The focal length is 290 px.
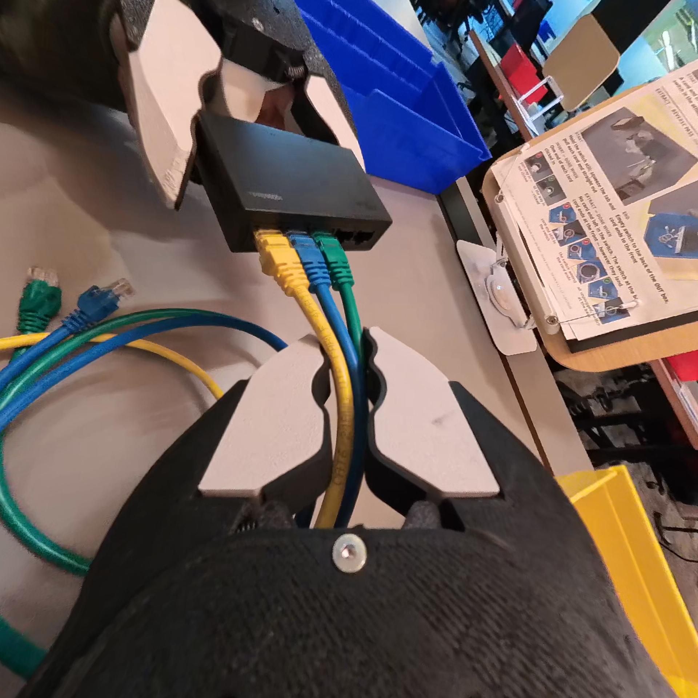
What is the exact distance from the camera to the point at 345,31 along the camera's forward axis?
42.3 cm

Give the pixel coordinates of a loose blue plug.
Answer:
(100, 300)

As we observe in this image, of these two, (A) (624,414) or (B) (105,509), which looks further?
(A) (624,414)

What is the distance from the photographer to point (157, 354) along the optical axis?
0.202m

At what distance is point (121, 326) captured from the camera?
0.184 meters

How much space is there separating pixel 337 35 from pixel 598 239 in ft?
1.519

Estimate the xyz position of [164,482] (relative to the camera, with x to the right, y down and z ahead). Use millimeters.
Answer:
(-41, 30, 65)

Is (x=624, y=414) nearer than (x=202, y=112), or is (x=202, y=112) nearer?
(x=202, y=112)

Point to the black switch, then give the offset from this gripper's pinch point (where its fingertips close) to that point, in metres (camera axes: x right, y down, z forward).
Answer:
[291,181], offset (-0.025, -0.064, -0.019)

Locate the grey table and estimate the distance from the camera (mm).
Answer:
(408, 302), 390 mm

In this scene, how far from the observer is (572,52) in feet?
4.666

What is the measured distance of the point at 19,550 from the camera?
14.0cm

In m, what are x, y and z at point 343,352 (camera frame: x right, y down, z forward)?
(-0.002, 0.001, 0.115)

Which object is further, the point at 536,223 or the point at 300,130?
the point at 536,223

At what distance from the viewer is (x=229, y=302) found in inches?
9.69

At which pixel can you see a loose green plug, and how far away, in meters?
(37,298), 0.171 meters

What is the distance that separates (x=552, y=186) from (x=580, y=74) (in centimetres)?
170.3

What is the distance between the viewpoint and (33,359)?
0.156 m

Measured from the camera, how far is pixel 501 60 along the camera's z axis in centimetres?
175.1

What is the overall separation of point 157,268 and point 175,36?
0.466 ft

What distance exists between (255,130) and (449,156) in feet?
1.407

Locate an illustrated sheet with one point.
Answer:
[589, 234]
